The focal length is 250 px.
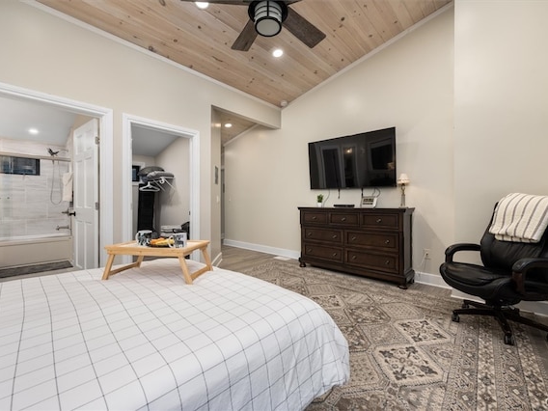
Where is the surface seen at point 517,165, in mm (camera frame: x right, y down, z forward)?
(2416, -398, 2454)

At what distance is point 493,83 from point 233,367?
11.4 feet

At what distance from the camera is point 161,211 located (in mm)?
5218

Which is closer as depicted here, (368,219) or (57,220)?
(368,219)

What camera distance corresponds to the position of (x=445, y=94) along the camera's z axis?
125 inches

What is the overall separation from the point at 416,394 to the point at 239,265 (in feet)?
10.5

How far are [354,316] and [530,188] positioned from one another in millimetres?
2113

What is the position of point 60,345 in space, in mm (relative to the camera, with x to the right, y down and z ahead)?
(-627, 412, 732)

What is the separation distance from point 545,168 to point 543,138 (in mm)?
282

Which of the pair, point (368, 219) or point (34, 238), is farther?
point (34, 238)

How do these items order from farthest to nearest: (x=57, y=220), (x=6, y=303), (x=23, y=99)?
(x=57, y=220), (x=23, y=99), (x=6, y=303)

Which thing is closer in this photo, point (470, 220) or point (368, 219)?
point (470, 220)

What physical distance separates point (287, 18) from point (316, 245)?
2.98 m

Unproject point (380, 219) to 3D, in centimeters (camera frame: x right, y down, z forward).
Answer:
(141, 18, 328)

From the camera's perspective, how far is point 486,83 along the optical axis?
259cm

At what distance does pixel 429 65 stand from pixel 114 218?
436 cm

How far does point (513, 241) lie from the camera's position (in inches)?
87.6

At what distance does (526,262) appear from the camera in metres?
1.83

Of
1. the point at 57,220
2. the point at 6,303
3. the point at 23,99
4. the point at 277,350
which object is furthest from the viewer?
the point at 57,220

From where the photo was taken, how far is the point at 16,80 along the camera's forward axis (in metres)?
2.17

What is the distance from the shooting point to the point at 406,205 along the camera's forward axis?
3527 millimetres

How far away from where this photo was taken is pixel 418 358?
175 cm

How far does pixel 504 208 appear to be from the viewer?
91.8 inches
